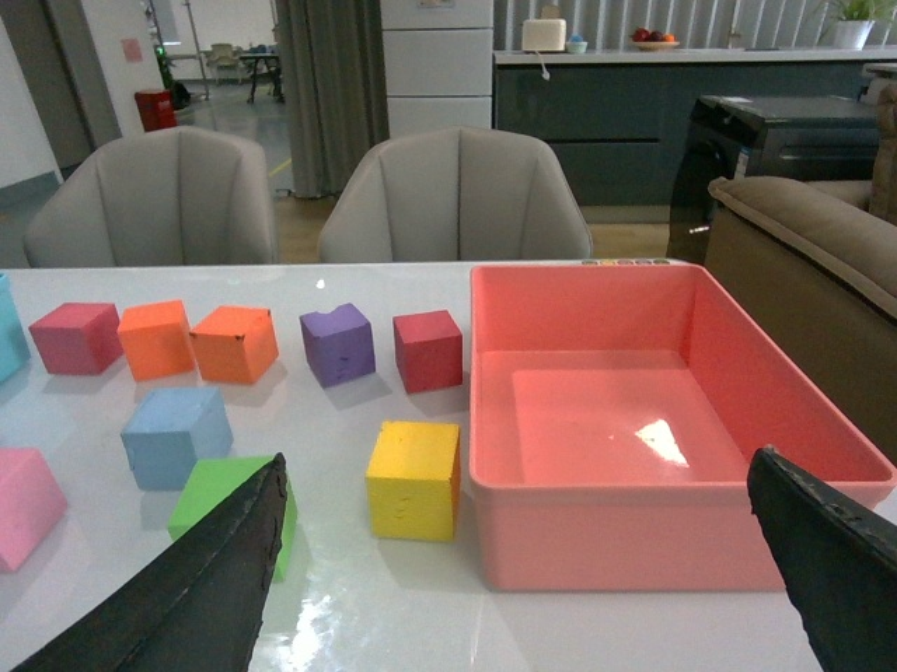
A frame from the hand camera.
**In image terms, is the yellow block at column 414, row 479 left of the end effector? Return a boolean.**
true

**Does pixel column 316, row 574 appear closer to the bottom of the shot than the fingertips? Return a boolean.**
true

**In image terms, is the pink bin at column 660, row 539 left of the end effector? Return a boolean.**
false

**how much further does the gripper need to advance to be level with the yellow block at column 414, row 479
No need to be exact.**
20 cm

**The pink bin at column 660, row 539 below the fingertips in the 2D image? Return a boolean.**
true

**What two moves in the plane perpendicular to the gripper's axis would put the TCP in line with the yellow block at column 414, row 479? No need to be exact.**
left: 3 cm, down: 20 cm

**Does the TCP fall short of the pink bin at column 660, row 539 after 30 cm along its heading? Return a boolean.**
false

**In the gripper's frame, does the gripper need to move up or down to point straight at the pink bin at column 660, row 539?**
down

